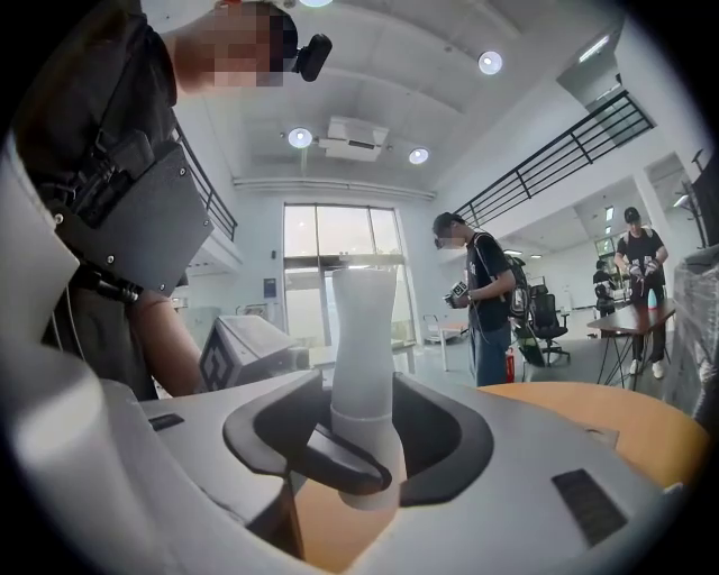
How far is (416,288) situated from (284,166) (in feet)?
23.024

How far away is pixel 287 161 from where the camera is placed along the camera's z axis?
5421 mm

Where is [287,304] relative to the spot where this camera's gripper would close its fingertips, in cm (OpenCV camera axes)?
(-235.2, 58.3, 529.8)

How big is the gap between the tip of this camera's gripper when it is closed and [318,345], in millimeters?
5882

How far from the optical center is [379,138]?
4.563 meters

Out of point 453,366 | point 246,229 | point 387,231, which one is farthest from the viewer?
point 387,231

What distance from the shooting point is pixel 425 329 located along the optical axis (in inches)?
245.82

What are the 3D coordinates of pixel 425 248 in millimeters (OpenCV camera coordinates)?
(2934, -1617, 6991)

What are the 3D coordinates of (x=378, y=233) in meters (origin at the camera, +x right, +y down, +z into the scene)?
(0.853, -2.222, 6.904)

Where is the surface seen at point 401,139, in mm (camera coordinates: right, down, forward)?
(1712, -5702, 5292)

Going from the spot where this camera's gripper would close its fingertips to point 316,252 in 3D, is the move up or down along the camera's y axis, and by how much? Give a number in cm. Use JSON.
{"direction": "up", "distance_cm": 127.9}

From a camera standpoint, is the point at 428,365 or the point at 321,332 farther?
the point at 321,332

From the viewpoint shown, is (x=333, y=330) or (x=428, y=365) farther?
(x=333, y=330)

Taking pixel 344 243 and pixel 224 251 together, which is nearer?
pixel 224 251

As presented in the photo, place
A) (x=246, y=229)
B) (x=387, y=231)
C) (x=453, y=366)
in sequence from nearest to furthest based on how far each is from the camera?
(x=453, y=366) → (x=246, y=229) → (x=387, y=231)

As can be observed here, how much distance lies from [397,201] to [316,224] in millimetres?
3796

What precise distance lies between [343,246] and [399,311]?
336.3 centimetres

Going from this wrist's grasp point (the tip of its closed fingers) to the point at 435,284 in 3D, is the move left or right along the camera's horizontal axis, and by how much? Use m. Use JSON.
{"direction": "right", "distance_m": 3.283}

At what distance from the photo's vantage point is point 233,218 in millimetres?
4623

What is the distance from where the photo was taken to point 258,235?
5211 millimetres

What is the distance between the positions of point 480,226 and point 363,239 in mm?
4367

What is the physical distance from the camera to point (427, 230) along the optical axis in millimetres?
7217

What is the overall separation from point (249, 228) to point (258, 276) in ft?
5.885

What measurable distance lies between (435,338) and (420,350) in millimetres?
832

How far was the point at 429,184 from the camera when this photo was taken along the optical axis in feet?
22.968

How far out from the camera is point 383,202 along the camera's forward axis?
6.998 m

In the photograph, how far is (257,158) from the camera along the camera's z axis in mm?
4980
